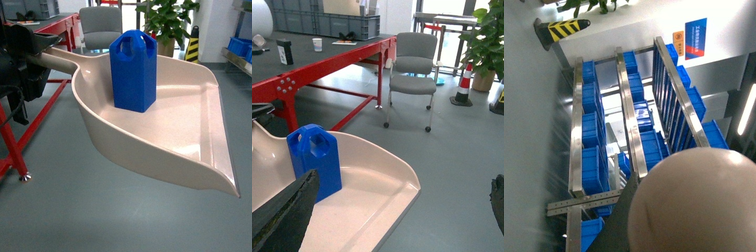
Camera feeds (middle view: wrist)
Please estimate how far the tray at pixel <372, 194> lies ahead of the gripper tips along its pointing axis. I need it in m. Number only.

0.121

Which way to the tray at pixel <372, 194> from the tool tip, left or right?

left

